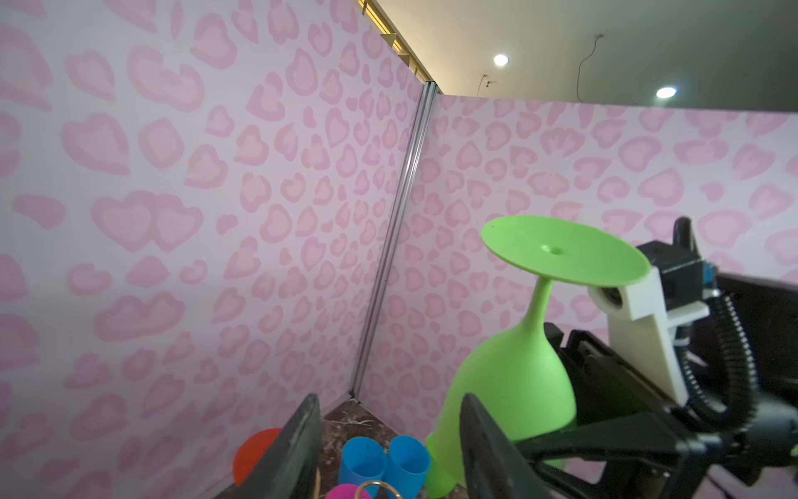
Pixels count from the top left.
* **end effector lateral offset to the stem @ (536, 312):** Right: 8.6 cm.
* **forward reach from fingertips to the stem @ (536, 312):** 6.4 cm.
